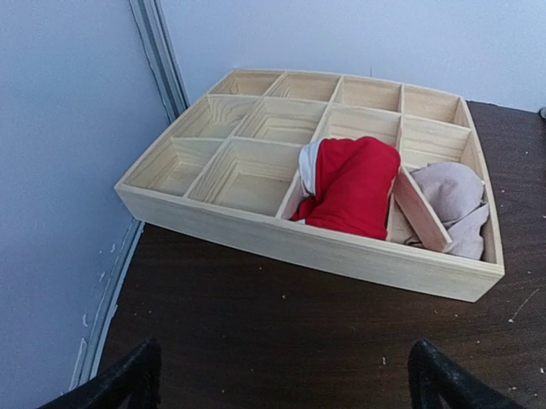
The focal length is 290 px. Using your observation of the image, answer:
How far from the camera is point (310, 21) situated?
1.122 feet

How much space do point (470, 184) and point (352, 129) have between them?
155mm

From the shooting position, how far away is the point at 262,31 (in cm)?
35.7

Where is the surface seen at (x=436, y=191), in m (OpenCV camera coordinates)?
(0.123, -0.017, 0.205)

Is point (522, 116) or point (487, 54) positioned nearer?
point (487, 54)

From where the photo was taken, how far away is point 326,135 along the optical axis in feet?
0.991

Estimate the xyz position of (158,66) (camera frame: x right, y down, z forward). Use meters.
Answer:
(-0.188, -0.225, 0.373)

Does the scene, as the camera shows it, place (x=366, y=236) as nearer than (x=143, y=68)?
Yes

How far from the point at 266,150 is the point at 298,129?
0.291 ft

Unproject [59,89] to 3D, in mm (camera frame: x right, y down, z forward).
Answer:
(-221, -123, 209)

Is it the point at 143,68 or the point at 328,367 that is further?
the point at 143,68

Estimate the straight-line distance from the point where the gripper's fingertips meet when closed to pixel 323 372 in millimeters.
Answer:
105

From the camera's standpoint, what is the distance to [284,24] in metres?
0.348

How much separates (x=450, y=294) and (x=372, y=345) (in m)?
0.075

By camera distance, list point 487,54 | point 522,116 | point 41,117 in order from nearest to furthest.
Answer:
point 41,117, point 487,54, point 522,116

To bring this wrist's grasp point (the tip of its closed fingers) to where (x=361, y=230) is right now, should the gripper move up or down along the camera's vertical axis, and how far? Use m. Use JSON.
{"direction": "up", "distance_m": 0.040}

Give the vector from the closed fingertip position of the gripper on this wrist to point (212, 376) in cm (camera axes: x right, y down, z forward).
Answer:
(-5.0, 6.5, 8.6)

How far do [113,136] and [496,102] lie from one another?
604 mm

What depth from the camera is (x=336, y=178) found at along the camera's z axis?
218mm

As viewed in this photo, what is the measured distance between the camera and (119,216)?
1.062ft

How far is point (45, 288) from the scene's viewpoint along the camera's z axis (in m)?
0.197

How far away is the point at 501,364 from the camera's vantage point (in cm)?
15.4

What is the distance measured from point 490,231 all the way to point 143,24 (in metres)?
0.478

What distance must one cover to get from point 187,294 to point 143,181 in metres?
0.131

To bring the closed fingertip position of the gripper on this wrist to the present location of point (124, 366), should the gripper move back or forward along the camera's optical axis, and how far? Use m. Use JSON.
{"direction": "back", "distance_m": 0.023}

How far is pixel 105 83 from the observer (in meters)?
0.280

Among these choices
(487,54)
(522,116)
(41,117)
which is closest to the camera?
(41,117)
